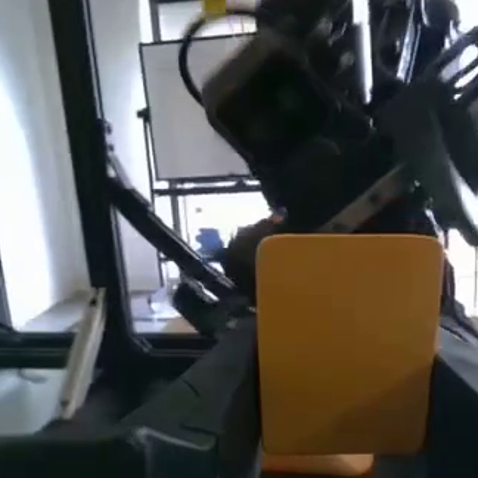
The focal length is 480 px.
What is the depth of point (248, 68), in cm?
20.4
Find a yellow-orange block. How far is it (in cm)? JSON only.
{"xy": [347, 350], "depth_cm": 8.4}
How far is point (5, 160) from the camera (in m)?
2.532
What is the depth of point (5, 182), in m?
2.528
